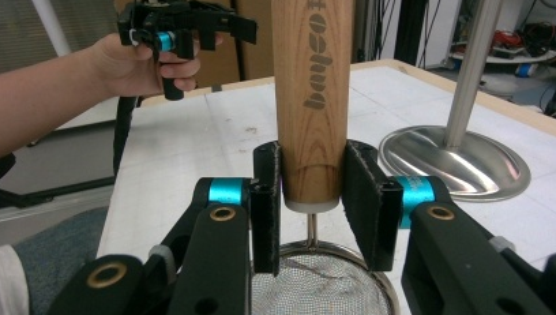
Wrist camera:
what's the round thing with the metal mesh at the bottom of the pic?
a wire mesh strainer
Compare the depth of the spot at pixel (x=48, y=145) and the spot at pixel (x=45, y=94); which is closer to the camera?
spot at pixel (x=45, y=94)
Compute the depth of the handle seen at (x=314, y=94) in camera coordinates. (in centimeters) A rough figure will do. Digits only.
8
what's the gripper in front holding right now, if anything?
it's holding a wooden handle with dark lettering on it.
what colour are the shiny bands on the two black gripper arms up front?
bright blue
